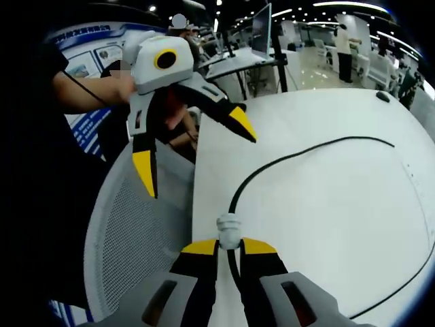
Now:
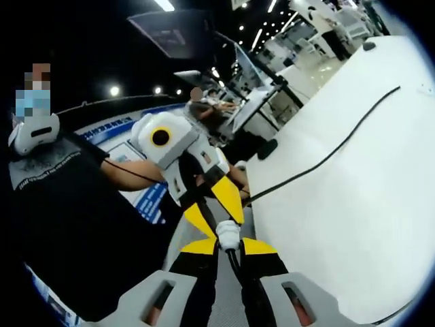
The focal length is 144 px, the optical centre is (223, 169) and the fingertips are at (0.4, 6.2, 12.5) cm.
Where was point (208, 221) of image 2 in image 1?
[153, 174]
